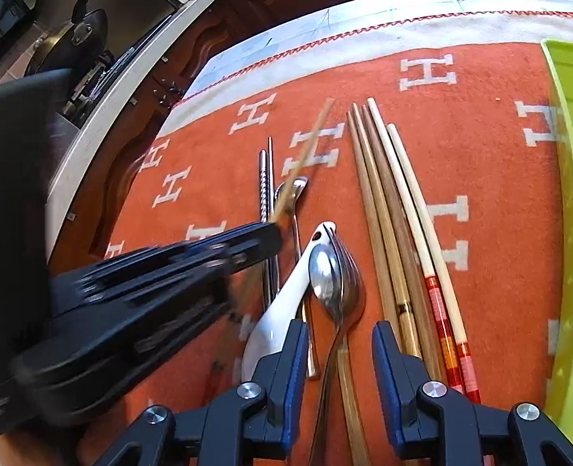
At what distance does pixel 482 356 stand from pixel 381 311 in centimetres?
5.6

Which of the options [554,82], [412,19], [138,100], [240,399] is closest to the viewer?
[240,399]

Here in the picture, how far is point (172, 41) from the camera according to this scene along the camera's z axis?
54.7 centimetres

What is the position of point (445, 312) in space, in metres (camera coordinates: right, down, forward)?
(0.073, 0.037, 0.128)

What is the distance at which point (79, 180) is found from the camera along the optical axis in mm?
396

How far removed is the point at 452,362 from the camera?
114mm

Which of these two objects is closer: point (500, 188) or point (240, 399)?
point (240, 399)

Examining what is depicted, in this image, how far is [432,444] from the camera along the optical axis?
0.057m

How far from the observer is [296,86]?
0.946 ft

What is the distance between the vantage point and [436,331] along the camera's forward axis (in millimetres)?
127

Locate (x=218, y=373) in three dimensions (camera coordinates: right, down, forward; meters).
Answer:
(-0.047, 0.089, 0.185)

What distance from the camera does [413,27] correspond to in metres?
0.250

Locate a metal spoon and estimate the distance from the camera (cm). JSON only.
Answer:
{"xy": [330, 284], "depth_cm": 15.7}

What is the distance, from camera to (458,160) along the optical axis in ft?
0.531

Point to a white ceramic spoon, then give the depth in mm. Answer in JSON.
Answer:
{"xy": [288, 294], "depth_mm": 166}

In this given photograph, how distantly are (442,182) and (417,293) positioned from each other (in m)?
0.069

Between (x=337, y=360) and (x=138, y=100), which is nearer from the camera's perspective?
(x=337, y=360)

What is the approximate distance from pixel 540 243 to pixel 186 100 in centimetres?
47.8

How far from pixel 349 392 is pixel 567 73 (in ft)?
0.779
